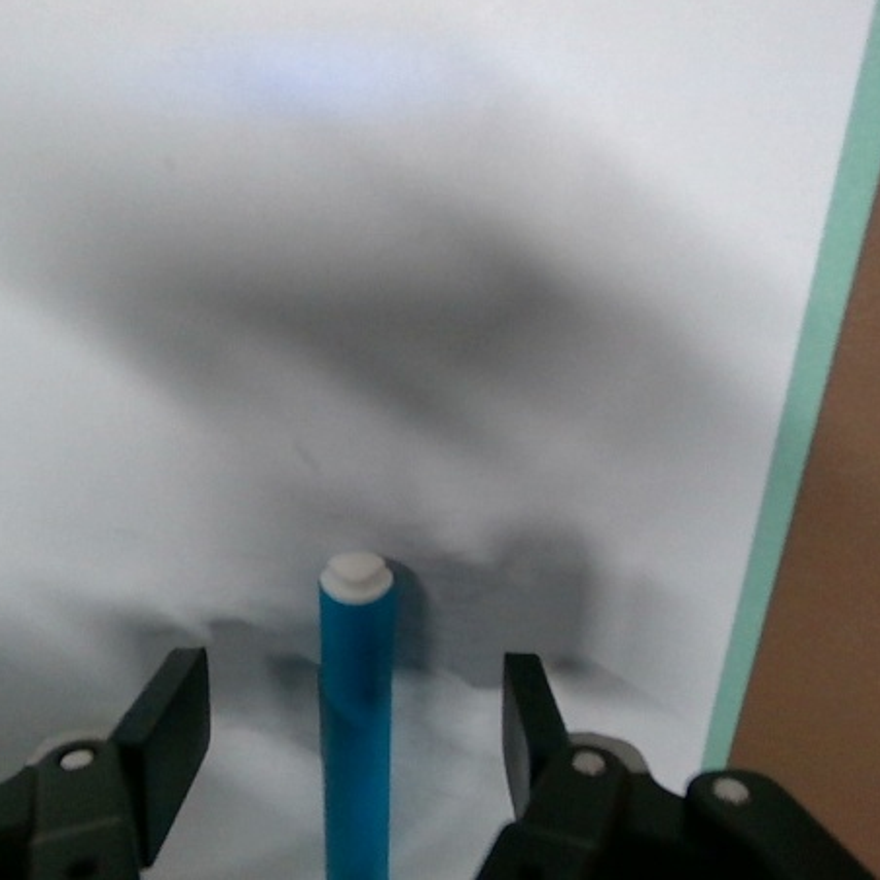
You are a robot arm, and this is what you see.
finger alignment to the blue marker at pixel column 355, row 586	0.0in to the left, 1.0in up
